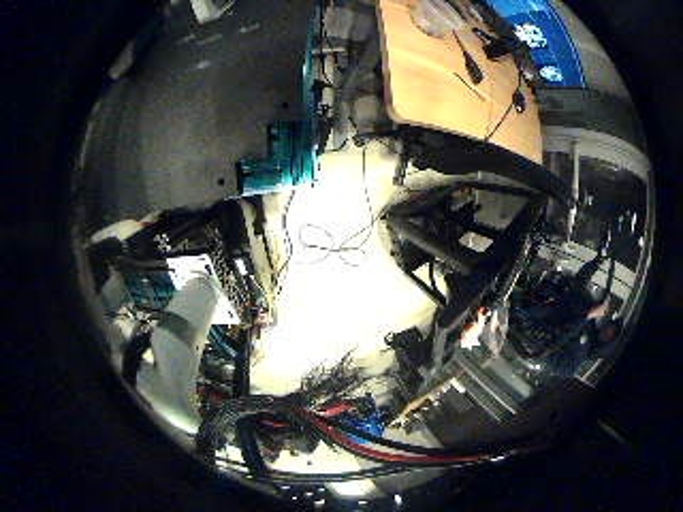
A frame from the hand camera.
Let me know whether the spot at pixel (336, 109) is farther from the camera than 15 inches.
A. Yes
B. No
A
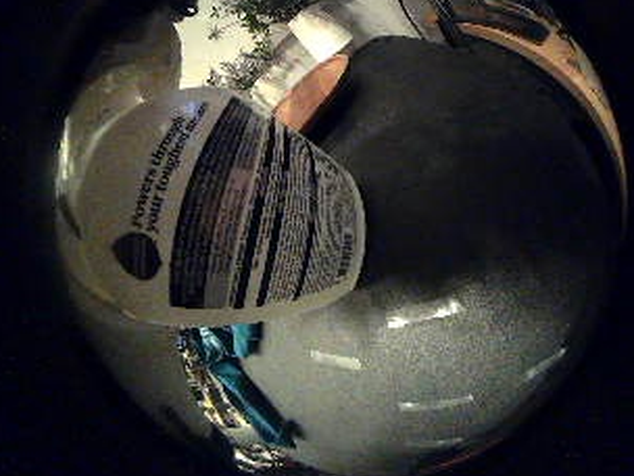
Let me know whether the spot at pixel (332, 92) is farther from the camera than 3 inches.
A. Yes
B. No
A
